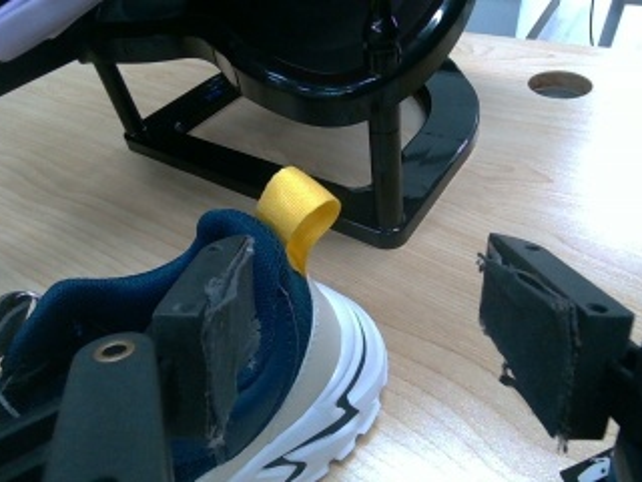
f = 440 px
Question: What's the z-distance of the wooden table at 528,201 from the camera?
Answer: I'd say 27.1 cm.

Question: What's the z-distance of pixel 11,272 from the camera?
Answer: I'd say 29.2 cm.

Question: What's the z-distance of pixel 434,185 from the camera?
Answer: I'd say 27.6 cm.

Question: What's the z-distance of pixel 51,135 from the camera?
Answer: I'd say 42.2 cm.

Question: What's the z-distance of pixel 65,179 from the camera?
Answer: I'd say 36.3 cm.

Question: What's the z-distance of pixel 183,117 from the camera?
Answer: I'd say 38.6 cm.

